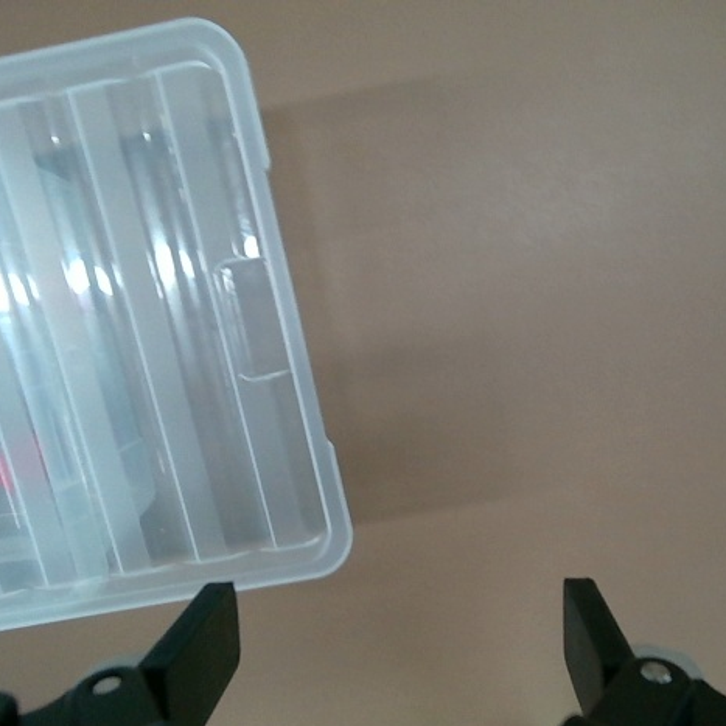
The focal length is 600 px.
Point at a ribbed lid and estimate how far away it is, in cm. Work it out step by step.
Location: (112, 311)
Opposite edges: (55, 47), (149, 605)
Size in pixels = sqrt((149 - 55)^2 + (605 - 47)^2) = 566 px
True size: about 39.2 cm
Distance from the camera = focal length * true size / size in pixels = 600 * 39.2 / 566 = 41.6 cm
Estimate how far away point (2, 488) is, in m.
0.454
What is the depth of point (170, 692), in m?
0.115
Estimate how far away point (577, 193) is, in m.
0.572
